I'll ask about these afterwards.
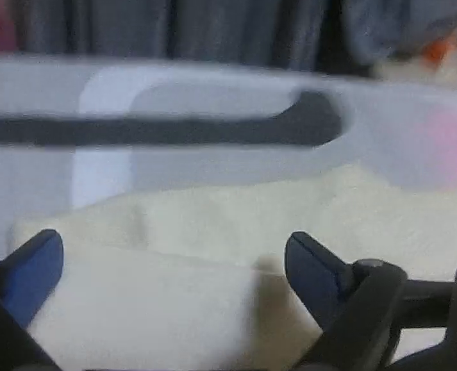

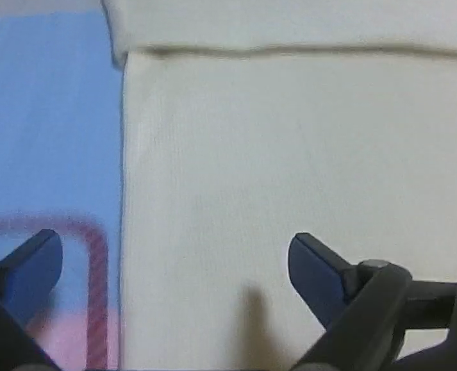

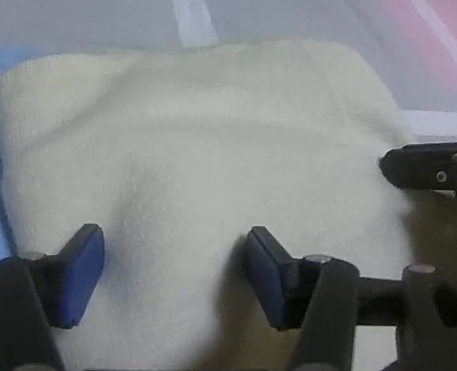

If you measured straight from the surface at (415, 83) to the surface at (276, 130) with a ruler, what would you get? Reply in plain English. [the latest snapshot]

From the surface at (415, 83) to the surface at (276, 130) it is 16.4 cm.

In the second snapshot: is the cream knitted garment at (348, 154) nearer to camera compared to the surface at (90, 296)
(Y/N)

N

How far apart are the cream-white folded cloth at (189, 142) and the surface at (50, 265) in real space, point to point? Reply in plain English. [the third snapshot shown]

Straight-line distance, the cream-white folded cloth at (189, 142) to the surface at (50, 265): 7.6 cm.

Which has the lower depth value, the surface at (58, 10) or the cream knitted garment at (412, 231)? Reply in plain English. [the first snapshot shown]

Comparing the surface at (58, 10) and the cream knitted garment at (412, 231), the smaller distance from the camera belongs to the cream knitted garment at (412, 231).

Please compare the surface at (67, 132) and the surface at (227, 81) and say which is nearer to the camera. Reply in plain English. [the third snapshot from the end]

Checking the surface at (67, 132) against the surface at (227, 81), the one with less depth is the surface at (67, 132).

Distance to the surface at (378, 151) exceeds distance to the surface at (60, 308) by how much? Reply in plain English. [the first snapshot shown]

The depth of the surface at (378, 151) minus the depth of the surface at (60, 308) comes out to 8.9 cm.

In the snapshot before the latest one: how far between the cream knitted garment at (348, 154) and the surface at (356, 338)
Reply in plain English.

The distance separating the cream knitted garment at (348, 154) and the surface at (356, 338) is roughly 18.6 cm.

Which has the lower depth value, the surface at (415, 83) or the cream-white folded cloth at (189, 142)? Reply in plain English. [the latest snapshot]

Of the surface at (415, 83) and the cream-white folded cloth at (189, 142), nearest the camera position is the cream-white folded cloth at (189, 142).

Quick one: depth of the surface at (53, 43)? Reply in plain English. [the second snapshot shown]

The surface at (53, 43) has a depth from the camera of 31.3 cm.

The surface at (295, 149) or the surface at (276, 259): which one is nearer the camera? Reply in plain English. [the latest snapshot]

From the camera's viewpoint, the closer of the surface at (295, 149) and the surface at (276, 259) is the surface at (276, 259).

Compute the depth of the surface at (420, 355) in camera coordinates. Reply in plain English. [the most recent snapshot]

The range from the camera to the surface at (420, 355) is 6.8 cm.

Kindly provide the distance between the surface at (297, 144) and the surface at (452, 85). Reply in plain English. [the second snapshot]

The actual distance between the surface at (297, 144) and the surface at (452, 85) is close to 13.8 cm.

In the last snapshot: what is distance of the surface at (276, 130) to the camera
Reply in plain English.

The z-distance from the camera to the surface at (276, 130) is 19.3 cm.

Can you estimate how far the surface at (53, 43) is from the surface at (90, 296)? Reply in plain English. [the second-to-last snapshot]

The surface at (90, 296) and the surface at (53, 43) sit about 20.4 cm from each other.

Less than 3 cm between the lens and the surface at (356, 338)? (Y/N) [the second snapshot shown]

N

